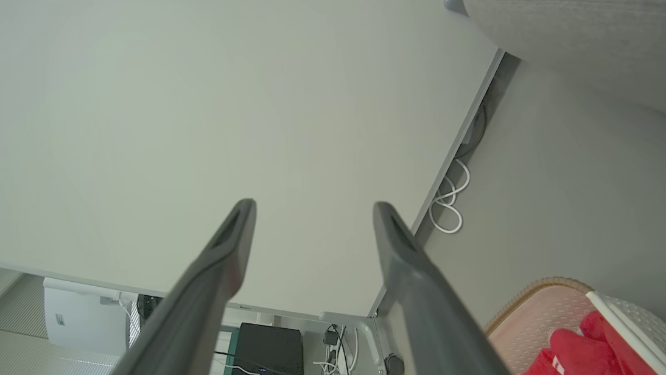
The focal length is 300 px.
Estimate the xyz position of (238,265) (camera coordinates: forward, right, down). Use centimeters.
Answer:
(8.4, -2.7, 2.2)

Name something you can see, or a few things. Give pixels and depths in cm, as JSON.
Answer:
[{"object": "black box", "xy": [267, 354], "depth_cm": 202.2}]

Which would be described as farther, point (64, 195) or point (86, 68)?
point (64, 195)

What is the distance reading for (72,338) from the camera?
1130 millimetres

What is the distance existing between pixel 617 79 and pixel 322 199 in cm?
62.3

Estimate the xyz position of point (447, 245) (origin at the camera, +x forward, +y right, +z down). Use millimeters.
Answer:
(834, 315, 161)

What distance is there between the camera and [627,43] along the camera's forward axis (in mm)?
195

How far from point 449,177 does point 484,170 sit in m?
0.13

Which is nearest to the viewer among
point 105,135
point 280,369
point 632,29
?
point 632,29

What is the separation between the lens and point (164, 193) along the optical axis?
0.74 m

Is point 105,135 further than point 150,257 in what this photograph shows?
No

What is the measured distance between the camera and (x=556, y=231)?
542 millimetres

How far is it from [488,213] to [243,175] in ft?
1.96

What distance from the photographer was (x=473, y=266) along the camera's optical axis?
0.72m

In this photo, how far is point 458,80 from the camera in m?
0.70

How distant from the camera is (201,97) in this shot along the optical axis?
0.65 m

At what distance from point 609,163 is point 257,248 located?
785 millimetres

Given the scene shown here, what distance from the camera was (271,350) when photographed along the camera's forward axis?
2.07 metres
